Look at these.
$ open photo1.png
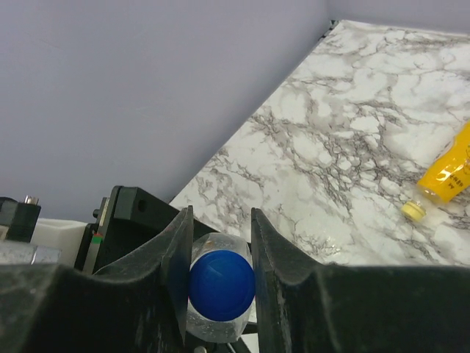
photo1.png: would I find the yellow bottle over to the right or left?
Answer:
Right
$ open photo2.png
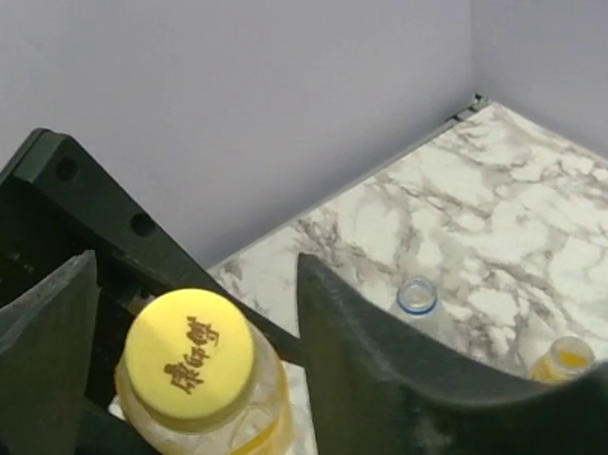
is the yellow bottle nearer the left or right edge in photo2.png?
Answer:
Left
